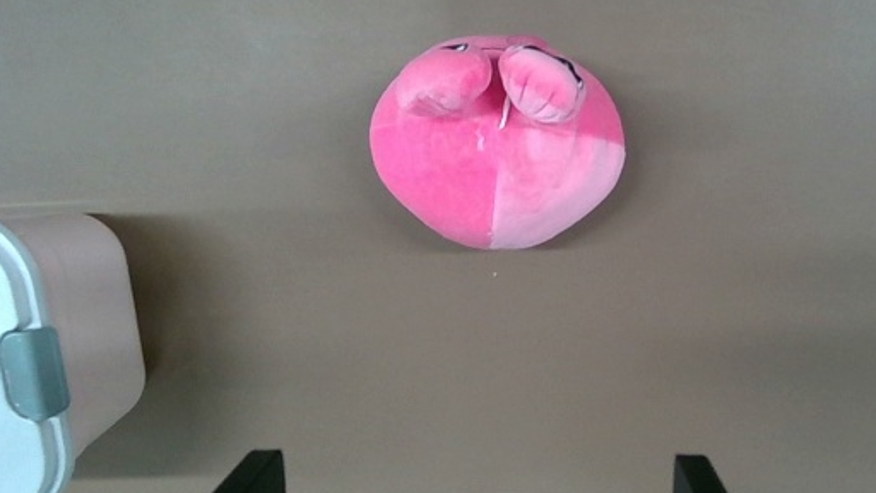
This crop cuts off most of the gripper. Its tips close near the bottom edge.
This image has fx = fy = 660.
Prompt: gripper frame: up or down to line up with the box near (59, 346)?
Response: Down.

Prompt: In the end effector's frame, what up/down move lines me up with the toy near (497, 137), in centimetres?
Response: Up: 8.8 centimetres.

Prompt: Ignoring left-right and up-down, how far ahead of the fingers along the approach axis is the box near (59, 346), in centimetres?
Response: Roughly 30.4 centimetres.

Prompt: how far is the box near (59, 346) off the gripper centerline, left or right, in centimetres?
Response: Left: 32.4 centimetres.

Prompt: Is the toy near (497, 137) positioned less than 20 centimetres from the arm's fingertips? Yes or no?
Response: No.

